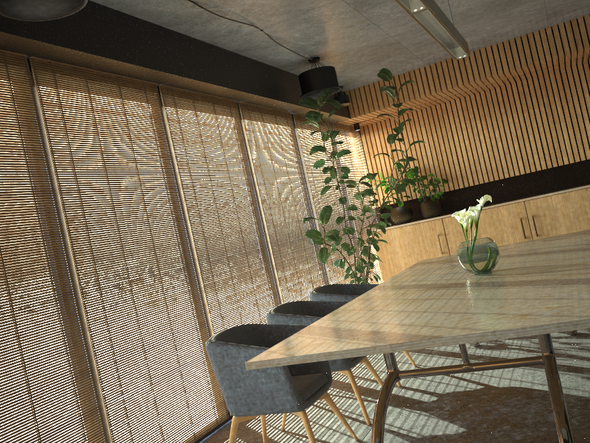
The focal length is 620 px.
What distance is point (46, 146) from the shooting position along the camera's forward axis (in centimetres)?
420

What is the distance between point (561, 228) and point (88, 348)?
7216 mm

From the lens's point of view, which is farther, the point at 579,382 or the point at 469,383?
the point at 469,383

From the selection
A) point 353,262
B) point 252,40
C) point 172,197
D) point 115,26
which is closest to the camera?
point 115,26

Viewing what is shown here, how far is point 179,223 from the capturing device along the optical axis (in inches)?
212

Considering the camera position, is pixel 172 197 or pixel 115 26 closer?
pixel 115 26

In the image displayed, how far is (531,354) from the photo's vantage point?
550 cm

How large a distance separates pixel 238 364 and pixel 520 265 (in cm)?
213

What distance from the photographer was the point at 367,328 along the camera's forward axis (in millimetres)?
3244

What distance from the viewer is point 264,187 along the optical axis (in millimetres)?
6997

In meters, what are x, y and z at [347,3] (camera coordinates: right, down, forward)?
(0.49, -2.04, 5.78)

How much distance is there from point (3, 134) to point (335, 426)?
3114mm

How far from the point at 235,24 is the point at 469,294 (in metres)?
3.43

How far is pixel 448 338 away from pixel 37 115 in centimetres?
309

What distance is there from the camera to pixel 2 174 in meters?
3.80

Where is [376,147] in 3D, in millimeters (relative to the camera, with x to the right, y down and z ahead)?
(1414, -1282, 10690)

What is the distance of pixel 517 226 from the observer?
9.25 metres

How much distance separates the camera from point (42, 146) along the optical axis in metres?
4.14

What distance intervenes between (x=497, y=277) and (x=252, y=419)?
99.5 inches

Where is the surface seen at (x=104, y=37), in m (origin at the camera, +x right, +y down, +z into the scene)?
(-1.42, -1.37, 4.59)

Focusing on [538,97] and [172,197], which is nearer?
[172,197]

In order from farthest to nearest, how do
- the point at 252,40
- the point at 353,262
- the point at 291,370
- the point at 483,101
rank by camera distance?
1. the point at 483,101
2. the point at 353,262
3. the point at 252,40
4. the point at 291,370

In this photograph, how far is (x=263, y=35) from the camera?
6.15 meters
